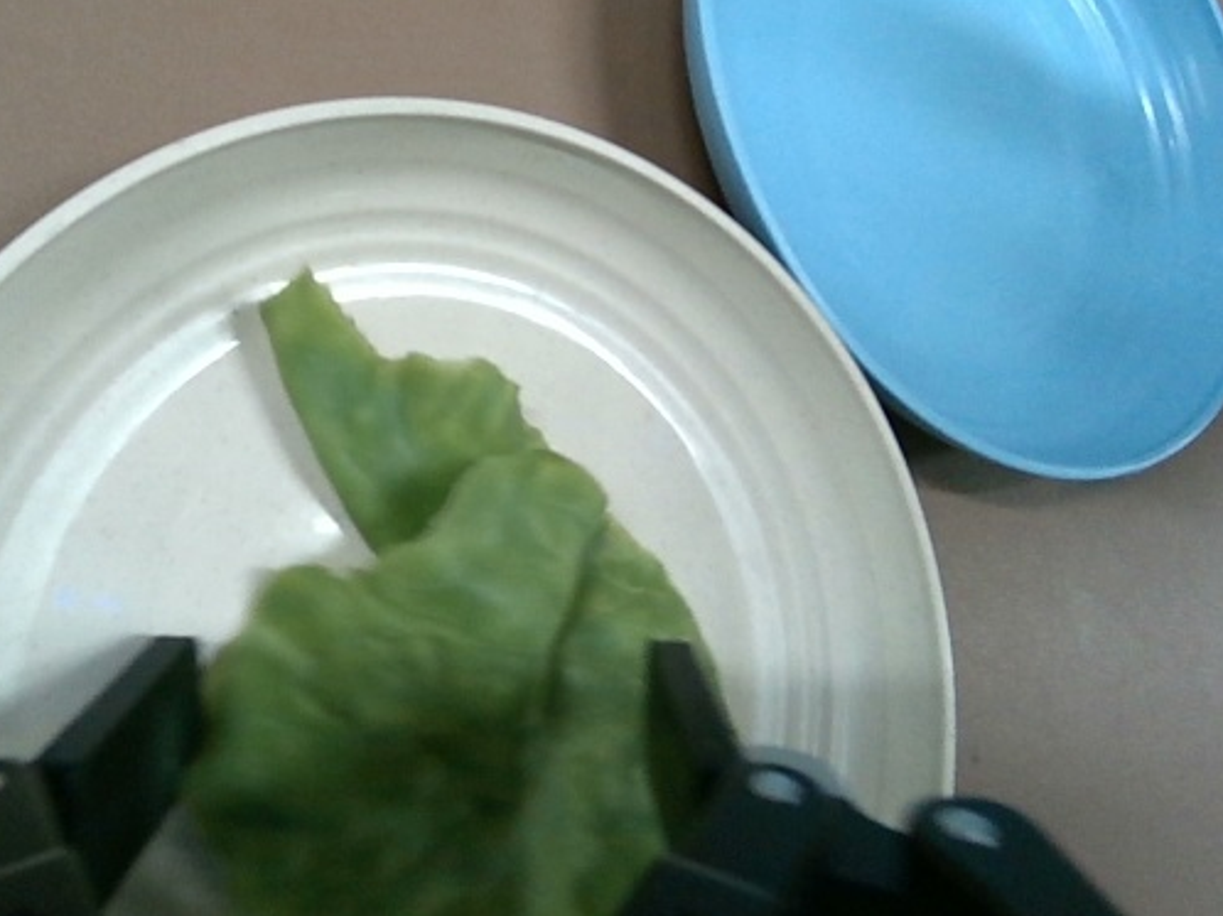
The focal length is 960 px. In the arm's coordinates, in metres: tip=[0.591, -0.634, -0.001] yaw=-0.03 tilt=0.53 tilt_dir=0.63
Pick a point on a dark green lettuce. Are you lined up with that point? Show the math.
Dark green lettuce: pixel (455, 590)
Going straight down, the gripper lands at: (424, 702)
Gap right in the picture ≈ -0.002 m
Gap up in the picture ≈ 0.020 m
Picture right, in the arm's axes = (cos(yaw), sin(yaw)) = (cos(-0.03), sin(-0.03)) = (1.000, -0.030)
Picture up, in the arm's axes = (-sin(yaw), cos(yaw)) = (0.030, 1.000)
Move = gap right × picture right + gap up × picture up = -0.002 × (1.000, -0.030) + 0.020 × (0.030, 1.000) = (-0.001, 0.020) m
Target = tip + move = (0.591, -0.634) + (-0.001, 0.020) = (0.590, -0.614) m
Distance to move = √((-0.001)² + 0.020²) = 0.02002 m
Lined up (within 0.02 m)? 0.02002 ≥ 0.02, so no
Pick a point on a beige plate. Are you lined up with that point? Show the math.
Beige plate: pixel (62, 408)
Going straight down, the gripper lands at: (424, 702)
Gap right in the picture ≈ -0.061 m
Gap up in the picture ≈ 0.048 m
Picture right, in the arm's axes = (cos(yaw), sin(yaw)) = (cos(-0.03), sin(-0.03)) = (1.000, -0.030)
Picture up, in the arm's axes = (-sin(yaw), cos(yaw)) = (0.030, 1.000)
Move = gap right × picture right + gap up × picture up = -0.061 × (1.000, -0.030) + 0.048 × (0.030, 1.000) = (-0.060, 0.050) m
Target = tip + move = (0.591, -0.634) + (-0.060, 0.050) = (0.531, -0.584) m
Distance to move = √((-0.060)² + 0.050²) = 0.078 m
Lined up (within 0.02 m)? 0.078 ≥ 0.02, so no
